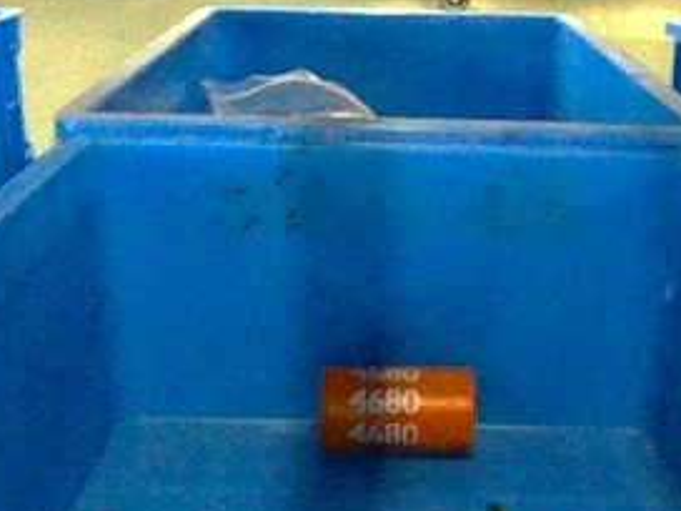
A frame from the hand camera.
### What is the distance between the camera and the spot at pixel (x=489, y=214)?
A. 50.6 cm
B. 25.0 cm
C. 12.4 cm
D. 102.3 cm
A

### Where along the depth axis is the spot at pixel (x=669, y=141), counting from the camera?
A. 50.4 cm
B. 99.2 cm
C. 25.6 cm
A

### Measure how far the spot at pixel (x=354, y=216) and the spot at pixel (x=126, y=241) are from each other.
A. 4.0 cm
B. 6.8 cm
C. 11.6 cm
C

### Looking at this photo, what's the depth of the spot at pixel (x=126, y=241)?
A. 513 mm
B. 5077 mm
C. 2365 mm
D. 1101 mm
A

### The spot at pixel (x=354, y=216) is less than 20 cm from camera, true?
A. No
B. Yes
A

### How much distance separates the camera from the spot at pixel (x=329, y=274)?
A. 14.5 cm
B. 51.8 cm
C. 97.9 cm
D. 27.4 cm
B

